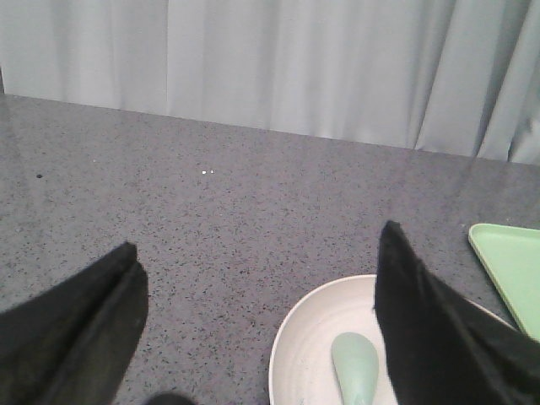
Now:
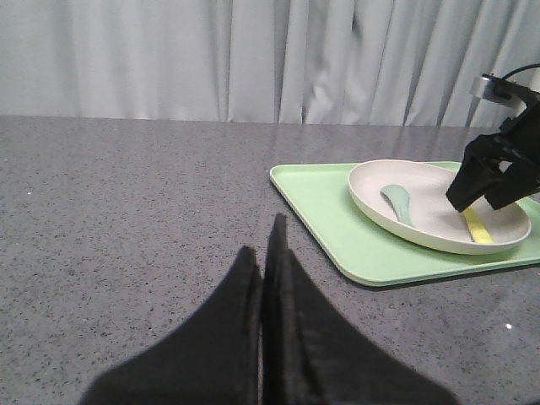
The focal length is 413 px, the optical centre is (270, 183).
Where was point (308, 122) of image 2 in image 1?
[515, 161]
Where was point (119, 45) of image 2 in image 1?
[318, 63]
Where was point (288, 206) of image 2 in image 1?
[490, 283]
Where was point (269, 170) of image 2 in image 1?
[467, 227]
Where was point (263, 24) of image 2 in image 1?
[483, 46]
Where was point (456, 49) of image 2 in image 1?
out of view
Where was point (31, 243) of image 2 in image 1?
[220, 276]
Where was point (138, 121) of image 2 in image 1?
[322, 139]
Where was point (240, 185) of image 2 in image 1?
[430, 240]
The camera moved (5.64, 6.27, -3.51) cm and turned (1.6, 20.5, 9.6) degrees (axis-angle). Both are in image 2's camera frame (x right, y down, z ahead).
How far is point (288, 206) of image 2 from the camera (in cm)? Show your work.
Match in image 1: (490, 283)
Lens distortion: small
With the camera's turn undone = (490, 283) rotated by (-1.6, -20.5, -9.6) degrees = (338, 261)
Parallax in y = 261 − 206 = 55 px
Pixels from centre = 261 − 183 = 78 px
Depth = (focal length × move down − pixels from centre × move ahead) / parallax = (413 × 6.27 − 78 × (-3.51)) / 55 = (2589.51 − (-273.78)) / 55 = 2863.29 / 55 = 52.1 cm
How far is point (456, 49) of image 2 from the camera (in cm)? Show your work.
Match in image 1: out of view, so can't triangulate
Depth ≈ 90.1 cm
